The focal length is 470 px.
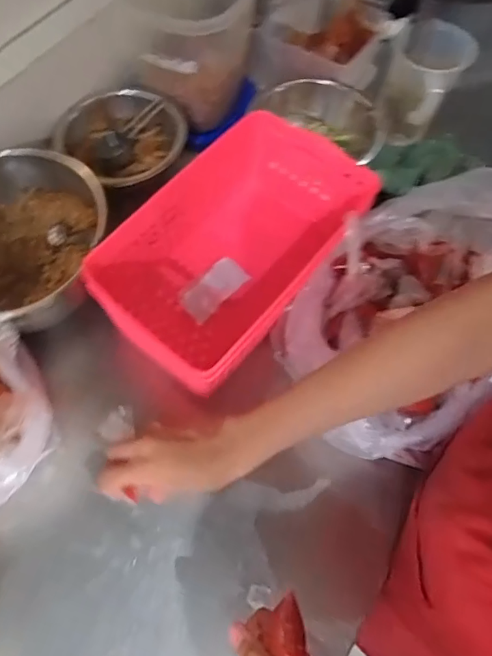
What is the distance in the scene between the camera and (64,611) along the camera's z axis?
45.4cm

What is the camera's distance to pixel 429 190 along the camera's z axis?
1.595 feet

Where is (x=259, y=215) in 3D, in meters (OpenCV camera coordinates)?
(0.012, -0.141, 0.573)

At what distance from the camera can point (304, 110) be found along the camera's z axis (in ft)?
2.196

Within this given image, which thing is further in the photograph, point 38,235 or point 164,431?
point 38,235

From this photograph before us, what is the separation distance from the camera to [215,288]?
0.559m

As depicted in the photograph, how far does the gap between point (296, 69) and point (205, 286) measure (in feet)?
1.207

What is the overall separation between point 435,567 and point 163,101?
0.584m

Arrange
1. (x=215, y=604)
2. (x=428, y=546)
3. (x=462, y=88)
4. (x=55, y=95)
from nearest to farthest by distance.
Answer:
(x=428, y=546), (x=215, y=604), (x=55, y=95), (x=462, y=88)

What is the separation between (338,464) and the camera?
1.707 feet

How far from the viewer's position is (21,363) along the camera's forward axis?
0.440 meters

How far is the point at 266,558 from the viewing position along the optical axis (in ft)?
1.597

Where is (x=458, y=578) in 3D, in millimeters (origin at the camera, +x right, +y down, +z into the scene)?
(142, 169, 382)

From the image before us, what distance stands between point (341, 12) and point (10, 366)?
0.648 m

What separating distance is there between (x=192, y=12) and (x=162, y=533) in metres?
0.699

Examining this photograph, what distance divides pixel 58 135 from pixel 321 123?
0.379 m

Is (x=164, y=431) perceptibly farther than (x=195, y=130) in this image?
No

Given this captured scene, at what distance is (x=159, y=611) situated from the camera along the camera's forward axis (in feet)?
1.501

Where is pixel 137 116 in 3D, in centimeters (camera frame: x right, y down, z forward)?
(-15.6, -30.3, 62.6)

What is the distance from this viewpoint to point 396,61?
592mm

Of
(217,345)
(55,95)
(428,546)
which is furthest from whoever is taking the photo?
(55,95)

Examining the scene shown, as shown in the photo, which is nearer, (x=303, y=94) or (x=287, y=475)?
(x=287, y=475)

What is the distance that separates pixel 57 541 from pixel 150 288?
0.903 ft
